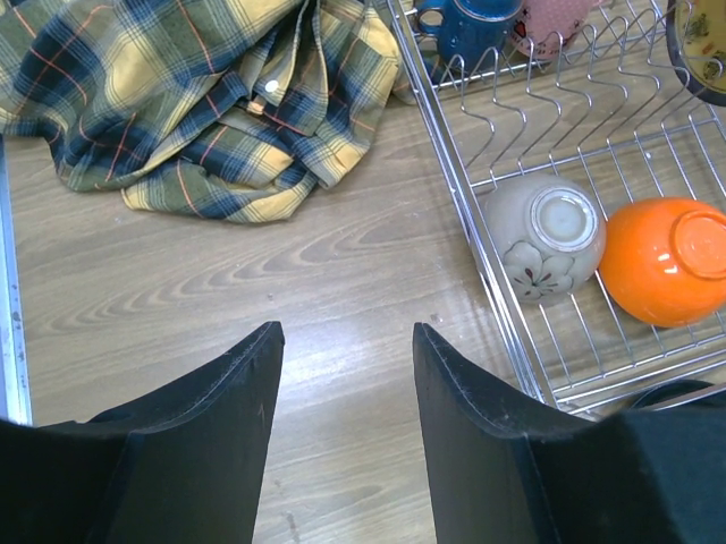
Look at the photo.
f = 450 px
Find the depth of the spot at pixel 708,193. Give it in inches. roughly 17.4 in
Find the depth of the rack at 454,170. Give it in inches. roughly 13.8 in
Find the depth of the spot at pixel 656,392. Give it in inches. roughly 15.0 in
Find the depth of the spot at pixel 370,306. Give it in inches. roughly 16.0 in
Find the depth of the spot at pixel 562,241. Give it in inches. roughly 13.1 in
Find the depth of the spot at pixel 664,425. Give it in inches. roughly 1.3 in
